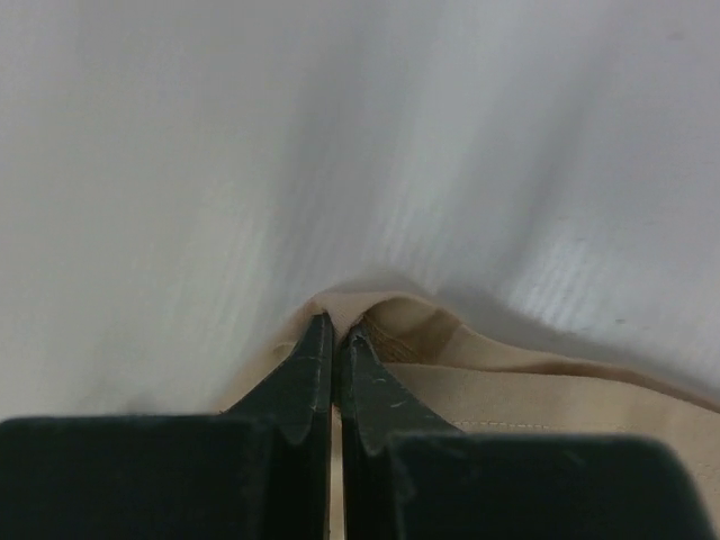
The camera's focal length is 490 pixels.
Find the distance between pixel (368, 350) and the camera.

Close to 116 millimeters.

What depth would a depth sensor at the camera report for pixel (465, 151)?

Approximately 135 millimeters.

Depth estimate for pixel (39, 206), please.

The depth is 146 millimeters.

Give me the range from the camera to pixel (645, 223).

I'd say 138 millimeters.

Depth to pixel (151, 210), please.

Estimated at 145 millimeters.

